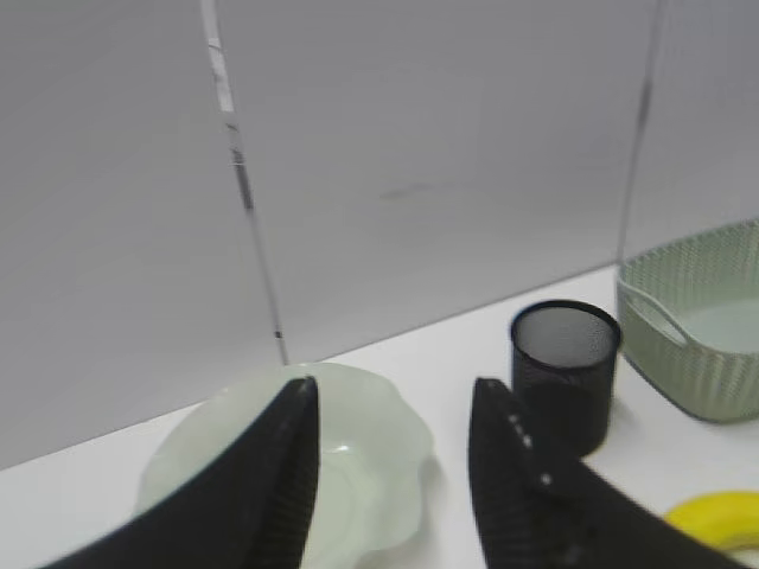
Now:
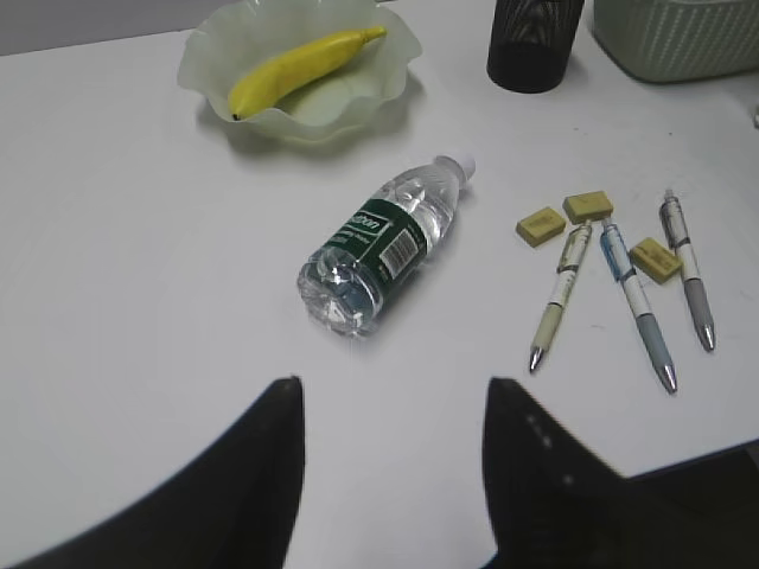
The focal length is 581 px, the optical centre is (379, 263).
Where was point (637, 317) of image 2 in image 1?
out of view
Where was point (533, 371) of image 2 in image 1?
out of view
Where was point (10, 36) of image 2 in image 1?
out of view
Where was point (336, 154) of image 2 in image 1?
out of view
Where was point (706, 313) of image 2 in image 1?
out of view
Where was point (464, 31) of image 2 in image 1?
[473, 371]
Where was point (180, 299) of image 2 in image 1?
out of view
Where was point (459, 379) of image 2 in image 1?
out of view
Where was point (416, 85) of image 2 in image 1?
[435, 469]
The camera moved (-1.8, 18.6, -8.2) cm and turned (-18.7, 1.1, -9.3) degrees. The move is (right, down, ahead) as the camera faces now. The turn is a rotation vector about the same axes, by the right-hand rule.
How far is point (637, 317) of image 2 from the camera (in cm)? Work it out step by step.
Same point in image 1: out of view, so can't triangulate
Depth by eye ~ 40.4 cm
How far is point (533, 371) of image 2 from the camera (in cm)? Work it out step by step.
Same point in image 1: out of view, so can't triangulate
Depth by eye ~ 38.3 cm
